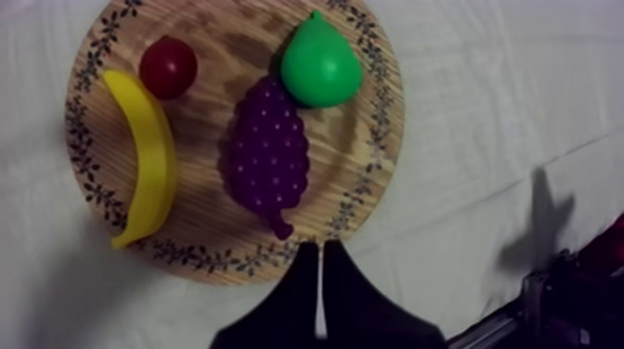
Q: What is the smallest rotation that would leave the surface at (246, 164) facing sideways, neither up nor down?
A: Approx. 75°
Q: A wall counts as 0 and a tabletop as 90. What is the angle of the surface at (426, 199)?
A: Approx. 90°
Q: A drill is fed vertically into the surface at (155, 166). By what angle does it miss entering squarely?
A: Approx. 3°
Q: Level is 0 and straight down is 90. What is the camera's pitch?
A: Approx. 76°
